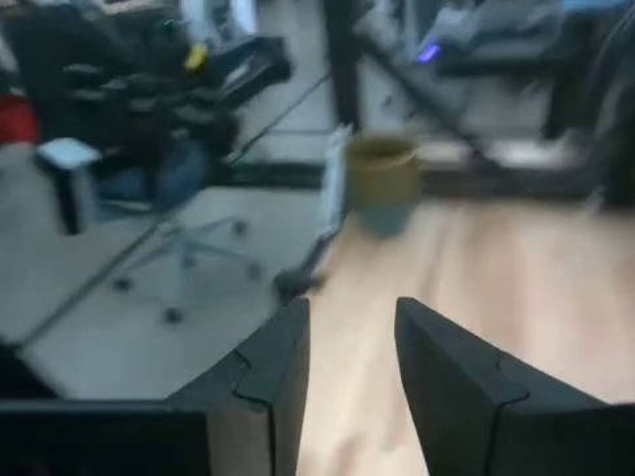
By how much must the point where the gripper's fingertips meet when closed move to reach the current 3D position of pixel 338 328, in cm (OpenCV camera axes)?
(1.2, 7.4, 33.3)

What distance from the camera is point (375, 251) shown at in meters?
0.540

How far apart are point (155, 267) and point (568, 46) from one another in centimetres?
178.6

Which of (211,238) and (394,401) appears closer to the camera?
(394,401)

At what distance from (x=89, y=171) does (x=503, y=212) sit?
147.2cm

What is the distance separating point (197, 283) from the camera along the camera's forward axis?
6.115ft

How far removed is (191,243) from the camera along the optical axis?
1866mm

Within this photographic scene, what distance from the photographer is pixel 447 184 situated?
618mm

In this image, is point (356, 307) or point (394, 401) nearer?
point (394, 401)

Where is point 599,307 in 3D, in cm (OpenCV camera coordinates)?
(27.4, 6.7, 41.6)

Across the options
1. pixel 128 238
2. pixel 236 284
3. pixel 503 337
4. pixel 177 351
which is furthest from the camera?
pixel 128 238

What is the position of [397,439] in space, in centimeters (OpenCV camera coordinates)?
(6.3, 15.8, 33.6)

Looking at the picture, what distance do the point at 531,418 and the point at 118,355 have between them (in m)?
1.762

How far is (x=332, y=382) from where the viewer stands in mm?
388

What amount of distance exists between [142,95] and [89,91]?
7.1cm

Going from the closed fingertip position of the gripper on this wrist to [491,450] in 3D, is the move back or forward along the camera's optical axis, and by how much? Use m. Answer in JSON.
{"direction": "back", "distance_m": 0.050}

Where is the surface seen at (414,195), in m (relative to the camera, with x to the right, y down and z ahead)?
(0.121, -0.053, 0.537)

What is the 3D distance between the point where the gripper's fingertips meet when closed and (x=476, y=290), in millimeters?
387

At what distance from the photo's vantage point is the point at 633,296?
422mm

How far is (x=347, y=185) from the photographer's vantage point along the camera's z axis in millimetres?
535

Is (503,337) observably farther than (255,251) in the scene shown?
No

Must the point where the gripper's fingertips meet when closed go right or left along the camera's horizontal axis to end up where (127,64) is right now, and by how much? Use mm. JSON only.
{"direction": "left", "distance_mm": 267}

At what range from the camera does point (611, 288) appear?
0.434m

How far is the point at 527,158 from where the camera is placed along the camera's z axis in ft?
2.018

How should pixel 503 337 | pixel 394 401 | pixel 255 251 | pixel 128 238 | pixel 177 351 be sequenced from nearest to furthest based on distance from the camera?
pixel 394 401 < pixel 503 337 < pixel 177 351 < pixel 255 251 < pixel 128 238

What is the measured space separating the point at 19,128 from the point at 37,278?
142.5 centimetres

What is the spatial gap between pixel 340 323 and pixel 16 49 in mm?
1573
